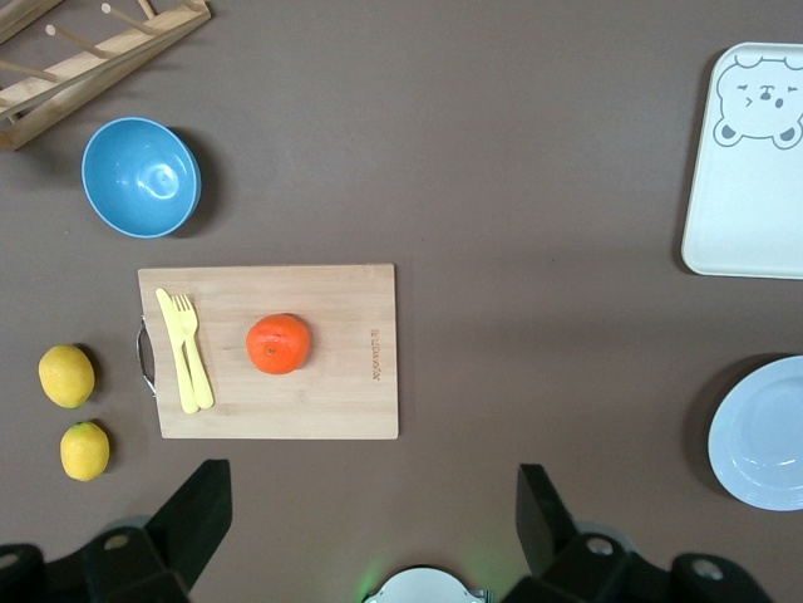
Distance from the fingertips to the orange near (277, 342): 439 mm.
